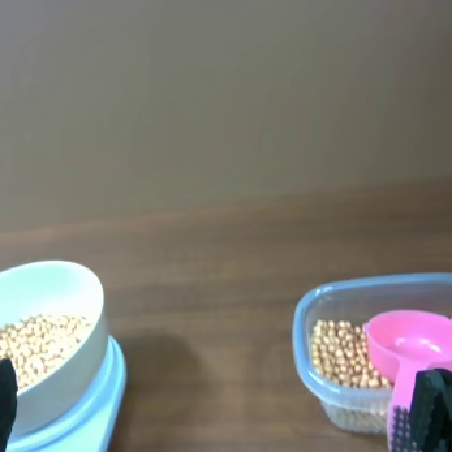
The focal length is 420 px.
The straight-line distance between the gripper tips and the white bowl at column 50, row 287 is 37.1 centimetres.
The forward offset of the scale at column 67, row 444 from the gripper's fingertips along the gripper's pointing direction is 16.2 centimetres.
The side of the gripper that the scale is on is the left.
The gripper's remaining advance to be level with the scoop is 20.6 centimetres.
